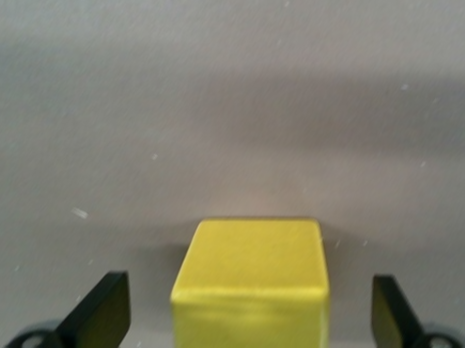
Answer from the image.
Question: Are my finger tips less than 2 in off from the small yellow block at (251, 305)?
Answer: yes

